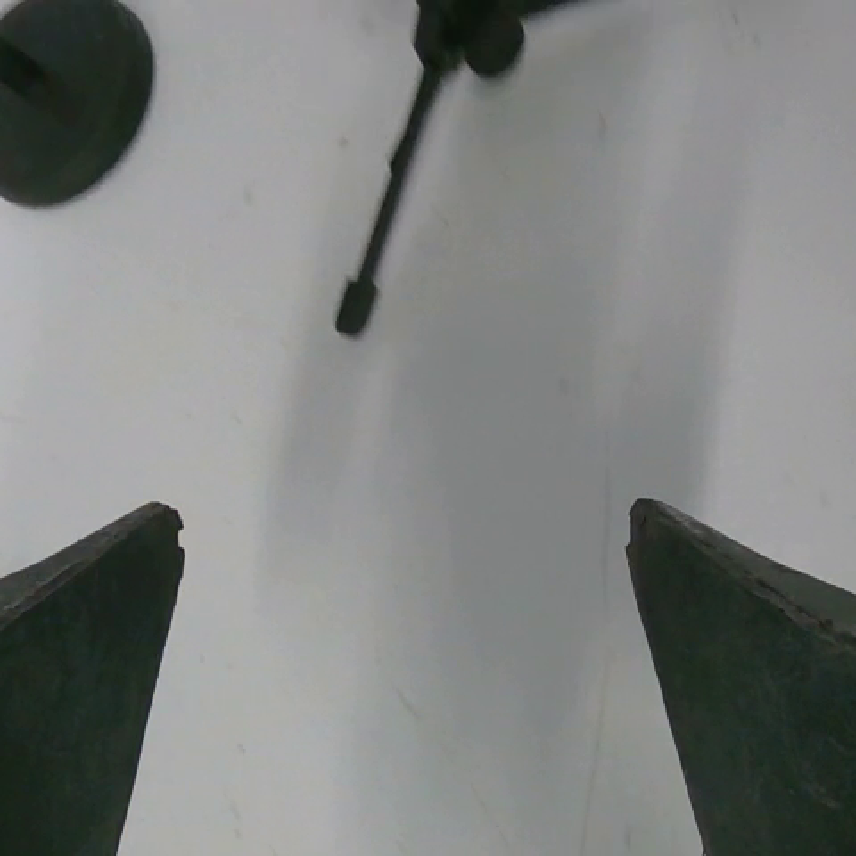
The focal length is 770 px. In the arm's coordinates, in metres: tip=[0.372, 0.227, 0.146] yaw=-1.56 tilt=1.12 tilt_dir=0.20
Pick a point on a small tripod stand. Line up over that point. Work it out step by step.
Small tripod stand: pixel (485, 43)
Spot straight below the gripper: (537, 549)
Error right in the image ≈ -0.004 m
Error up in the image ≈ 0.173 m
Image right, in the arm's axes = (cos(yaw), sin(yaw)) = (cos(-1.56), sin(-1.56)) = (0.011, -1.000)
Image up, in the arm's axes = (-sin(yaw), cos(yaw)) = (1.000, 0.011)
Move = error right · image right + error up · image up = -0.004 · (0.011, -1.000) + 0.173 · (1.000, 0.011) = (0.173, 0.006) m
Target = tip + move = (0.372, 0.227) + (0.173, 0.006) = (0.545, 0.233) m
Distance to move = √(0.173² + 0.006²) = 0.173 m
Lined up before the move (within 0.02 m)? 0.173 ≥ 0.02, so no
